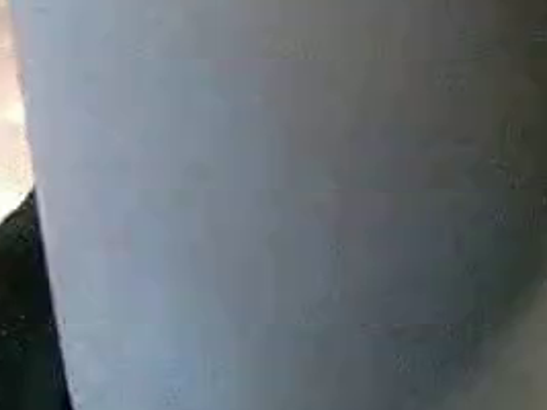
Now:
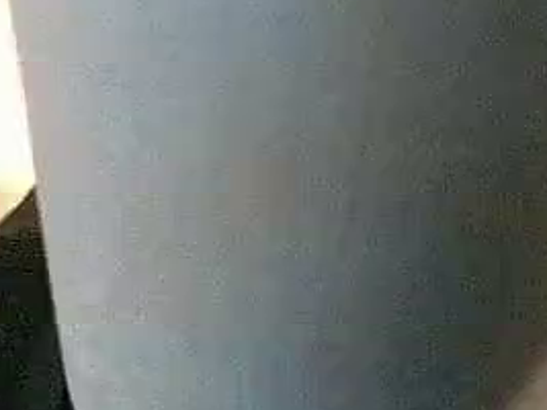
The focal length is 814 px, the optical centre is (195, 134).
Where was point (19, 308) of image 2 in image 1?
on the gripper
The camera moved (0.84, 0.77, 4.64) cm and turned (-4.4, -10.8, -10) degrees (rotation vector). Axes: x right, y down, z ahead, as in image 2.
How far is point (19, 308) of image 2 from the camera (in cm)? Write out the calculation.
Match in image 1: it moves with the camera, so can't triangulate
Depth by eye ≈ 8.5 cm
